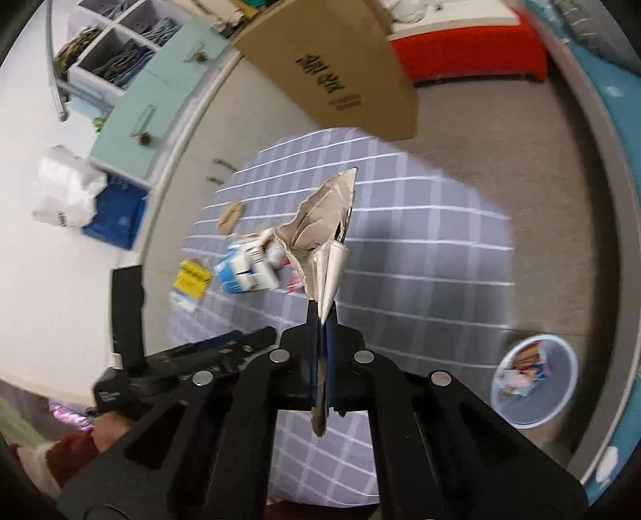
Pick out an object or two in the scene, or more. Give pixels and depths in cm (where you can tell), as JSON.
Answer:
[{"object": "bin", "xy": [535, 379]}, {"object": "worktop", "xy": [421, 256], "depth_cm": 20.6}]

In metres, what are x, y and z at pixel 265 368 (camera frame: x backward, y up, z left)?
(-0.072, -0.040, 0.019)

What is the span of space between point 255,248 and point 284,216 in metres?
0.07

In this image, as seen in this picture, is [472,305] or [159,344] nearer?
[472,305]

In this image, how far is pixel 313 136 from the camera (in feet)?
1.14

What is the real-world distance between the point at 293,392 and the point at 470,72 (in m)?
1.43

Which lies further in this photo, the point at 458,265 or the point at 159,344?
the point at 159,344

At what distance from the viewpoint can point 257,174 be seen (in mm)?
407

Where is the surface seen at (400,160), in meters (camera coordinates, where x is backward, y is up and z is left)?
(-0.246, 0.093, -0.084)

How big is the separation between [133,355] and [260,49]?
1.02 m

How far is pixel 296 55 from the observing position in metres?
0.72

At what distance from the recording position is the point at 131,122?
1.858 ft

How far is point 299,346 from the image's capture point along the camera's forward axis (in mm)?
87

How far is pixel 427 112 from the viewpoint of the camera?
1049 millimetres

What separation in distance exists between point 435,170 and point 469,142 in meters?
0.94

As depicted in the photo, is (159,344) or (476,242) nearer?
(476,242)

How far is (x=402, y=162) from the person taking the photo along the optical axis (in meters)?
0.24

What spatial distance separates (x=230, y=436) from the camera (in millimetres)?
43
